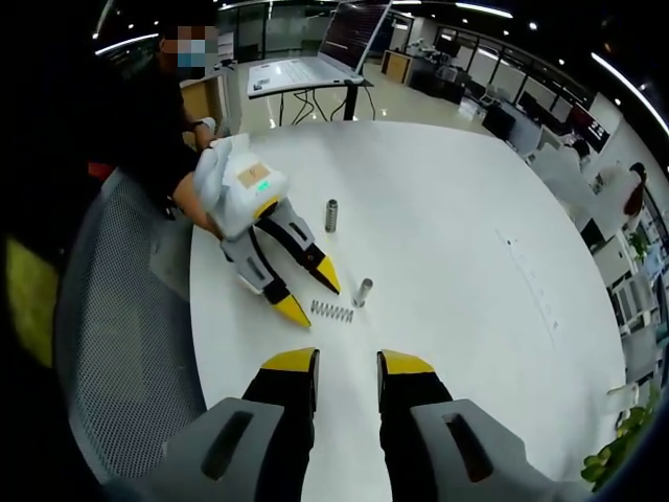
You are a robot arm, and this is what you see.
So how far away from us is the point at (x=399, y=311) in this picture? 0.9 ft
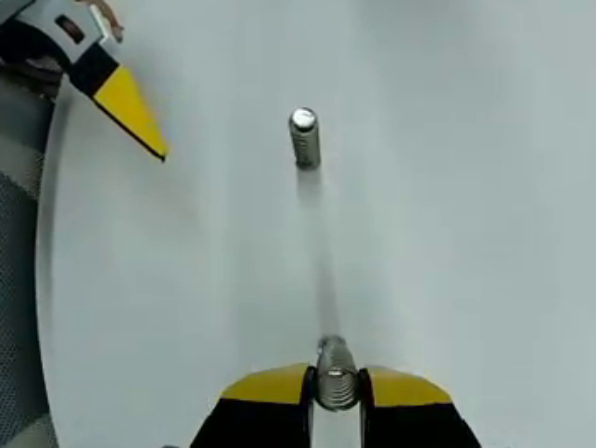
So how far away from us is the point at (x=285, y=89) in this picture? 0.8 ft
